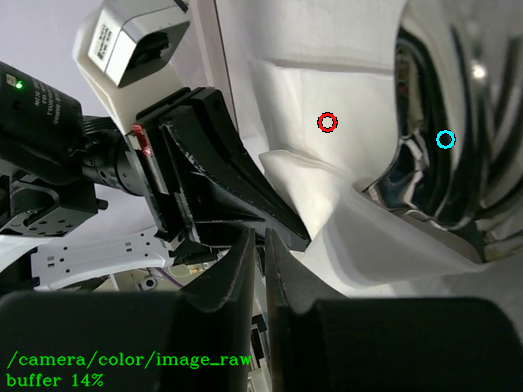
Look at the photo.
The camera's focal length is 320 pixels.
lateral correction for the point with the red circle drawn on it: Right.
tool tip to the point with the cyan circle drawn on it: 93 mm.
